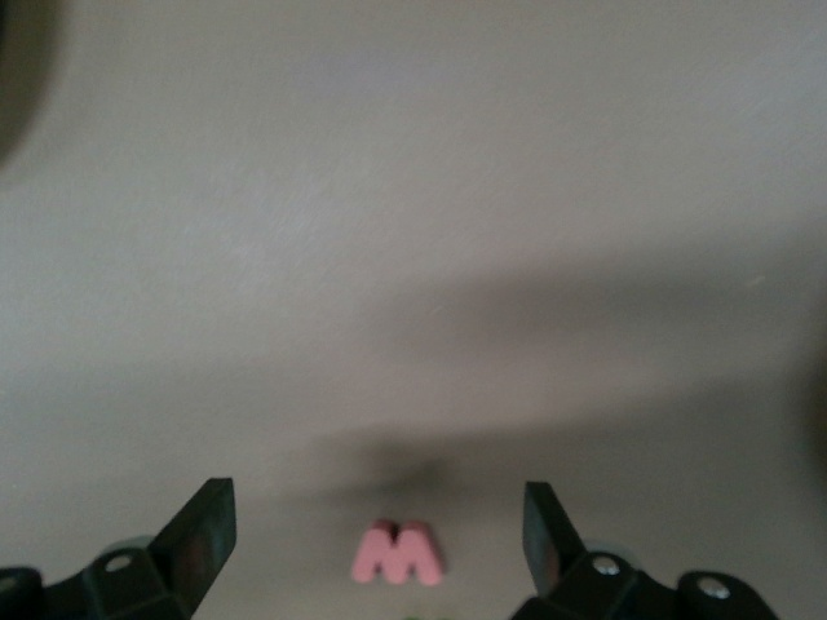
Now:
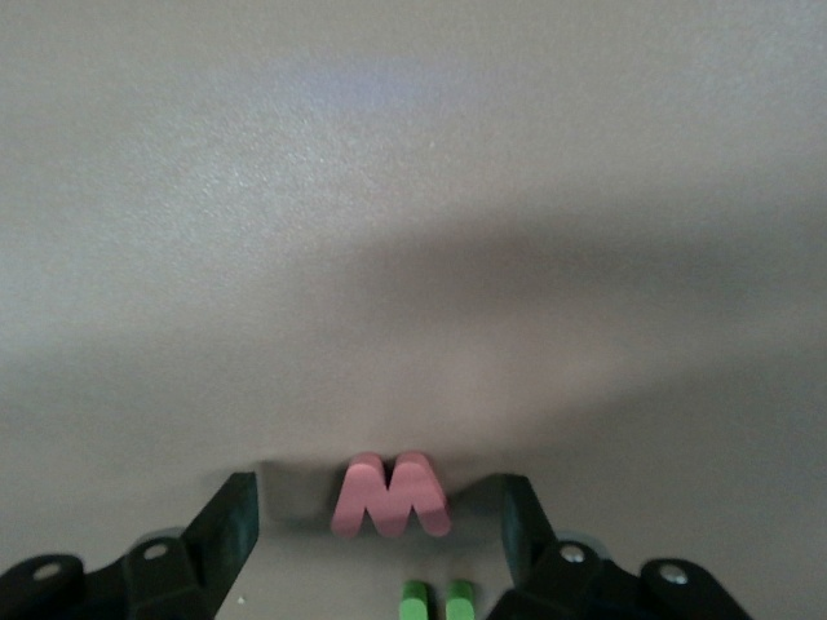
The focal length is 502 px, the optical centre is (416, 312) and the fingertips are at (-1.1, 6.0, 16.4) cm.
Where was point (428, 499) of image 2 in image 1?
[426, 556]
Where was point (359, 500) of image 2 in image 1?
[372, 556]
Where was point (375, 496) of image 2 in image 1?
[385, 553]
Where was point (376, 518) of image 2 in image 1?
[384, 569]
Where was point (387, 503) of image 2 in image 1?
[393, 558]
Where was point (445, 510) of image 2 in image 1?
[438, 566]
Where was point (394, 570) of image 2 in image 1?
[395, 610]
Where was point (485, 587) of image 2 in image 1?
out of view
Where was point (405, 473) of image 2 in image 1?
[408, 537]
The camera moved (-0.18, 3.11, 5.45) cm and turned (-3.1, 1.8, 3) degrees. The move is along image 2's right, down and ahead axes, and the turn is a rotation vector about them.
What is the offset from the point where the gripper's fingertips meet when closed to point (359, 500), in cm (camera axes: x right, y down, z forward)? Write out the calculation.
In image 1: (372, 556)
Lens distortion: small, but the shift is too small to rely on once the turn is undone
Estimated depth ≈ 14.7 cm
Right of the camera = (x − centre x) × depth ÷ focal length = (359 − 416) × 14.7 ÷ 502 = -1.7 cm
Down from the camera = (y − centre y) × depth ÷ focal length = (500 − 312) × 14.7 ÷ 502 = 5.5 cm
From the fingertips = (right, down, depth) − fingertips = (-1.7, 5.5, 14.7) − (-1.1, 6.0, 16.4) = (-0.6, -0.5, -1.7) cm
Would the fingertips close on that exact spot? yes
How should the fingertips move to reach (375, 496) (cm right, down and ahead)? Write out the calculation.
In image 1: (385, 553)
Lens distortion: small
With the camera's turn undone = (385, 553) rotated by (3.1, -1.8, -3) degrees = (382, 523)
Shift in y = 523 − 496 = 27 px
Pixels from centre = 523 − 312 = 211 px
Depth = (focal length × move down − pixels from centre × move ahead) ÷ shift = (502 × 3.11 − 211 × 5.45) ÷ 27 = (1561.22 − 1149.95) ÷ 27 = 411.27 ÷ 27 = 15.2 cm
Right of the camera = (x − centre x) × depth ÷ focal length = (375 − 416) × 15.2 ÷ 502 = -1.2 cm
Down from the camera = (y − centre y) × depth ÷ focal length = (496 − 312) × 15.2 ÷ 502 = 5.6 cm
From the fingertips = (right, down, depth) − fingertips = (-1.2, 5.6, 15.2) − (-1.1, 6.0, 16.4) = (-0.1, -0.4, -1.2) cm
Would the fingertips close on that exact spot? yes
